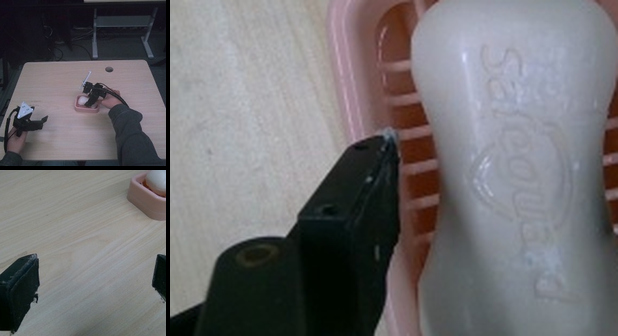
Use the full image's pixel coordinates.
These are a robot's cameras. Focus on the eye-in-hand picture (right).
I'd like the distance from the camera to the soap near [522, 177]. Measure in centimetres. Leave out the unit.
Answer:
9.8
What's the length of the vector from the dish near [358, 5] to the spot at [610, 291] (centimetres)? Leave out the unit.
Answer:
9.1
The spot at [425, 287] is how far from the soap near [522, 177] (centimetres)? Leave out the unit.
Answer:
3.6
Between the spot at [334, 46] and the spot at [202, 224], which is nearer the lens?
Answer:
spot at [334, 46]
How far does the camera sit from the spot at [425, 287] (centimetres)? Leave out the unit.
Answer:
11.3
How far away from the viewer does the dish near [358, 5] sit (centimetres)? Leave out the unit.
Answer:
11.8
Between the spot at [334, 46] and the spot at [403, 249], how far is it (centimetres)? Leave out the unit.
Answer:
5.3
